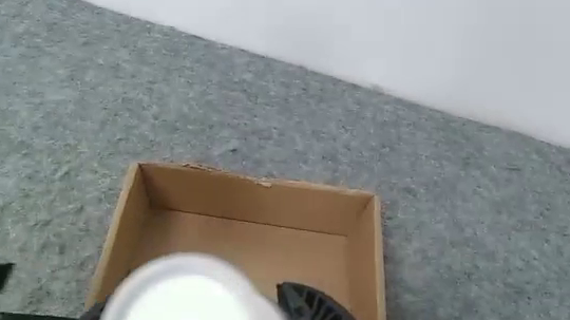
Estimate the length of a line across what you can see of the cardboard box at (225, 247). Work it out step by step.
Real size: about 19.8 cm
Endpoints: (110, 230), (382, 270)
Apparent size = sqrt((382 - 110)^2 + (270 - 230)^2) = 275 px
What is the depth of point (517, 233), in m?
0.437
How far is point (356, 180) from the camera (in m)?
0.472
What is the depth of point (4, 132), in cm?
44.8
